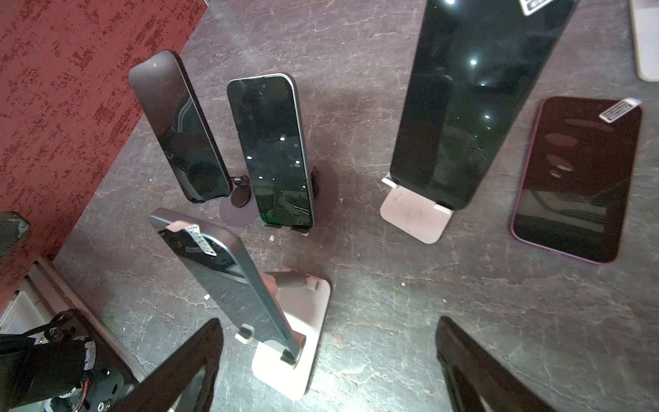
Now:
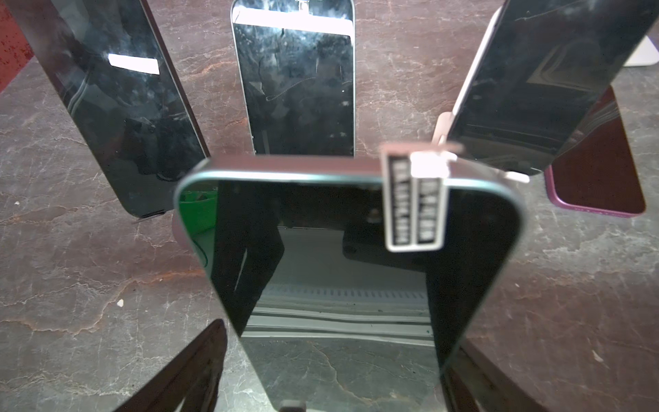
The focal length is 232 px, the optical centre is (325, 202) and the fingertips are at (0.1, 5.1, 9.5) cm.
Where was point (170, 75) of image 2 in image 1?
[202, 123]
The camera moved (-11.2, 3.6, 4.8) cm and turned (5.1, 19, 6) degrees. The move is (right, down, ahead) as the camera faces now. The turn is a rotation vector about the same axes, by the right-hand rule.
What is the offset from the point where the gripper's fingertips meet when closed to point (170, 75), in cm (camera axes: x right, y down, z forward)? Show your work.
Match in image 1: (202, 123)
Lens distortion: small
Corrected for the turn = (202, 123) rotated by (-5.1, -19, -6) degrees = (73, 147)
Parallax in x = 73 - 170 = -97 px
Pixels from centre = 73 - 325 = -252 px
Depth = (focal length × move right - pixels from centre × move ahead) / parallax = (232 × (-11.2) - (-252) × 4.8) / (-97) = (-2598.4 - (-1209.6)) / (-97) = -1388.8 / (-97) = 14.3 cm
Right of the camera ≈ -9.6 cm
Down from the camera ≈ -7.3 cm
Offset = (right, down, depth) - fingertips = (-9.6, -7.3, 14.3) - (0.1, 5.1, 9.5) = (-9.7, -12.4, 4.8) cm
Between the fingers? no
